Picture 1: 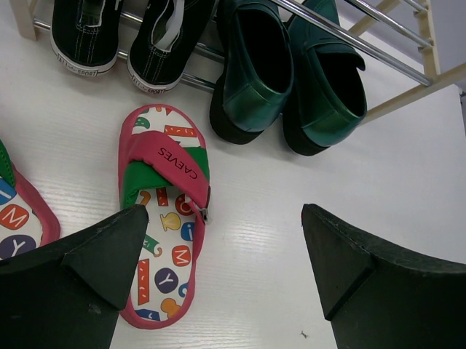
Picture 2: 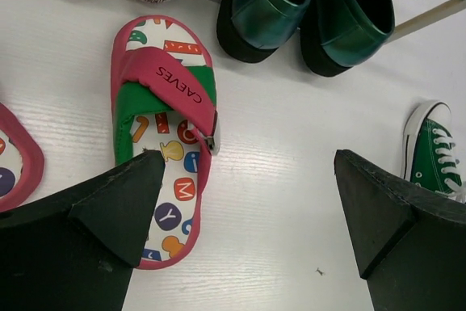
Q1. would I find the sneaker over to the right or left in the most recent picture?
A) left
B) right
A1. B)

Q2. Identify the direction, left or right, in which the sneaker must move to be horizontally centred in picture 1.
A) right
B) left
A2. A)

